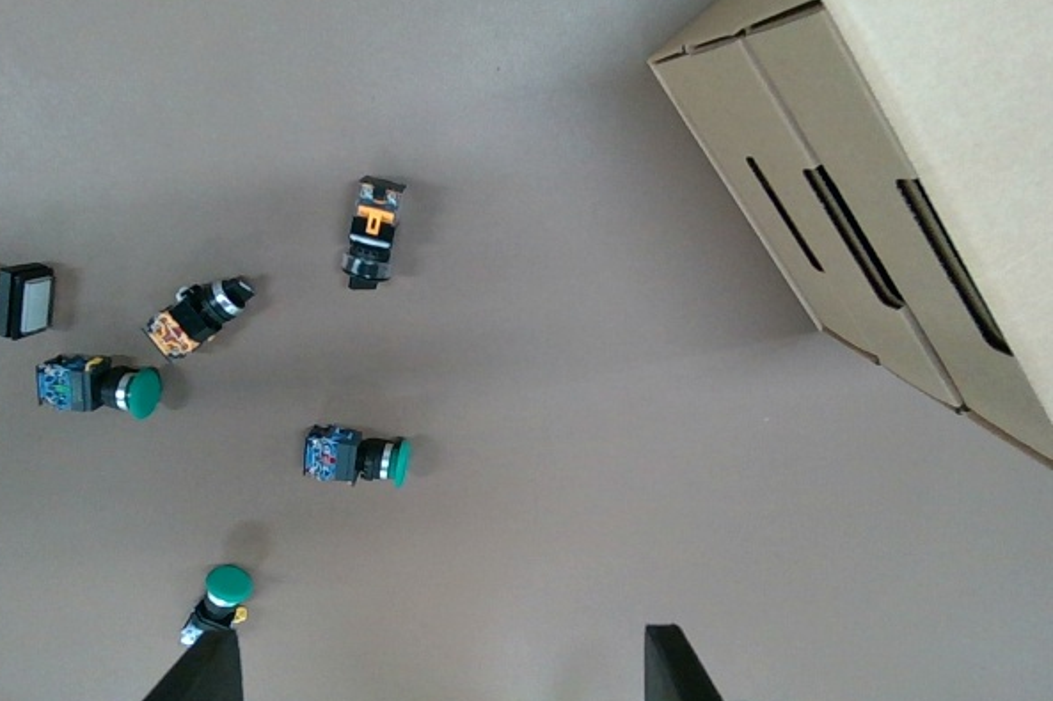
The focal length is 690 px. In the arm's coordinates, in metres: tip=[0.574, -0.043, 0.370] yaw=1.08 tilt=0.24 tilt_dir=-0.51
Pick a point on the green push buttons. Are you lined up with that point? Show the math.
Green push buttons: at (357, 458)
Spot straight below the gripper: (470, 296)
Error right in the picture ≈ -0.089 m
Error up in the picture ≈ -0.121 m
Picture right, in the arm's axes = (cos(yaw), sin(yaw)) = (cos(1.08), sin(1.08)) = (0.471, 0.882)
Picture up, in the arm's axes = (-sin(yaw), cos(yaw)) = (-0.882, 0.471)
Move = error right · picture right + error up · picture up = -0.089 · (0.471, 0.882) + (-0.121) · (-0.882, 0.471) = (0.065, -0.135) m
Goal = tip + move = (0.574, -0.043) + (0.065, -0.135) = (0.639, -0.178) m
Length of the move = √(0.065² + (-0.135)²) = 0.150 m
Lined up (within 0.02 m)? 0.150 ≥ 0.02, so no
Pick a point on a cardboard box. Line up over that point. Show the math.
Cardboard box: at (911, 173)
Spot straight below the gripper: (470, 296)
Error right in the picture ≈ 0.168 m
Error up in the picture ≈ 0.099 m
Picture right, in the arm's axes = (cos(yaw), sin(yaw)) = (cos(1.08), sin(1.08)) = (0.471, 0.882)
Picture up, in the arm's axes = (-sin(yaw), cos(yaw)) = (-0.882, 0.471)
Move = error right · picture right + error up · picture up = 0.168 · (0.471, 0.882) + 0.099 · (-0.882, 0.471) = (-0.008, 0.195) m
Goal = tip + move = (0.574, -0.043) + (-0.008, 0.195) = (0.566, 0.152) m
Length of the move = √((-0.008)² + 0.195²) = 0.195 m
Lined up before moving (within 0.02 m)? 0.195 ≥ 0.02, so no
